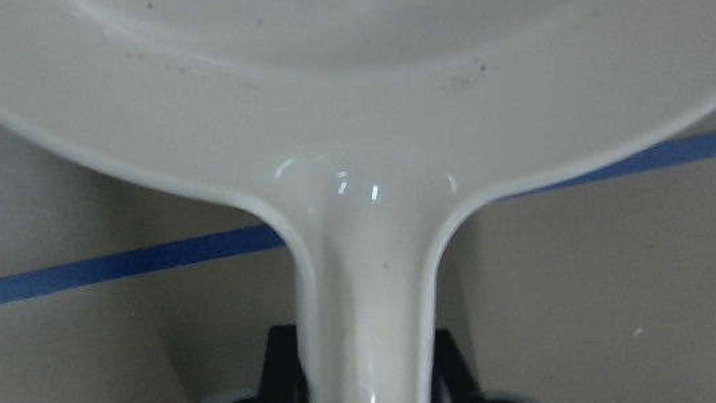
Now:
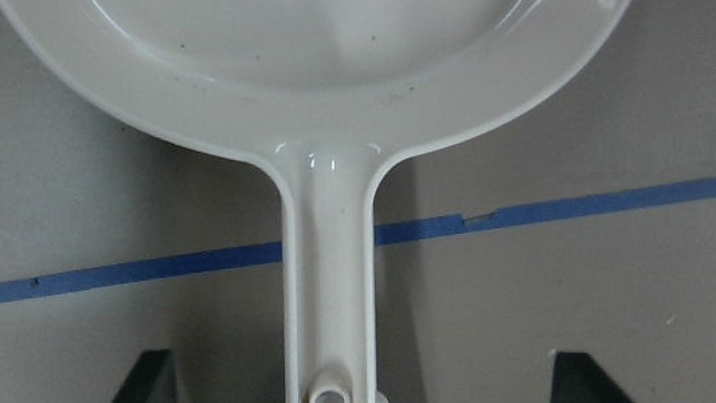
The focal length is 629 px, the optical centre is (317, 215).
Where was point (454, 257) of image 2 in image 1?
[516, 225]
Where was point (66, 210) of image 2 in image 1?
[10, 198]
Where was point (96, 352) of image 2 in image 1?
[74, 363]
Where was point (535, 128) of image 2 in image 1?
hidden
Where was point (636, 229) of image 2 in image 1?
out of view
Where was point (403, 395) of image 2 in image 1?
hidden
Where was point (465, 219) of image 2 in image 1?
hidden
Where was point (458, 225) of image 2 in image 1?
hidden
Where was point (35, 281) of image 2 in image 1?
out of view
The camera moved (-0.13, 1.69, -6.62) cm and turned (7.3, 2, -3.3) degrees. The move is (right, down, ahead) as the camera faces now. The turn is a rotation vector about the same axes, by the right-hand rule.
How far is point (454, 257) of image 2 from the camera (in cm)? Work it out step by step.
Same point in image 1: (516, 225)
Lens distortion: small
Without the rotation = (516, 225) rotated by (-7.3, -2, 3.3) degrees = (491, 316)
Parallax in y = 316 − 257 = 59 px
Pixels from centre = 316 − 215 = 101 px
Depth = (focal length × move down − pixels from centre × move ahead) ÷ parallax = (629 × 1.69 − 101 × (-6.62)) ÷ 59 = (1063.01 − (-668.62)) ÷ 59 = 1731.63 ÷ 59 = 29.3 cm
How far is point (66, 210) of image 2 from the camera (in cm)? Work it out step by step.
Same point in image 1: (10, 198)
Lens distortion: small
Without the rotation = (10, 198) rotated by (-7.3, -2, 3.3) degrees = (-19, 260)
Parallax in x = -19 − 66 = -85 px
Pixels from centre = -19 − 317 = -336 px
Depth = (focal length × move right − pixels from centre × move ahead) ÷ parallax = (629 × (-0.13) − (-336) × (-6.62)) ÷ (-85) = (-81.77 − 2224.32) ÷ (-85) = -2306.09 ÷ (-85) = 27.1 cm
